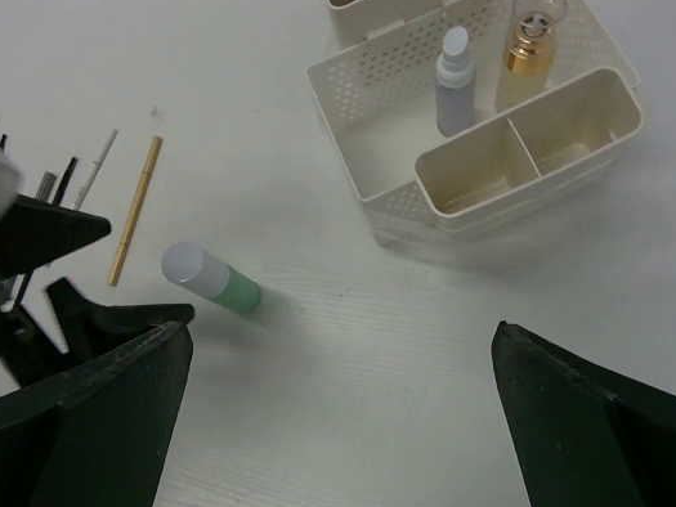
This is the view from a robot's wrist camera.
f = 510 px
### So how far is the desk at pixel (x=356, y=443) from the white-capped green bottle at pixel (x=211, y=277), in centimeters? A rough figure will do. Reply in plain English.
Estimated: 17 cm.

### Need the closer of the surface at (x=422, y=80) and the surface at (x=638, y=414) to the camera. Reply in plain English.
The surface at (x=638, y=414) is in front.

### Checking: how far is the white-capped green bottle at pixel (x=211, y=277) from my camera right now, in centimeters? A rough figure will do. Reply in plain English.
Maybe 35 cm.

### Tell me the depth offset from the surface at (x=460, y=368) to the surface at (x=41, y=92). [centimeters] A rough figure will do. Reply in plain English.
16 cm behind.

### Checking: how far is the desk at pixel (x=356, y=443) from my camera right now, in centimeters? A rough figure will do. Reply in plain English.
39 cm or so.

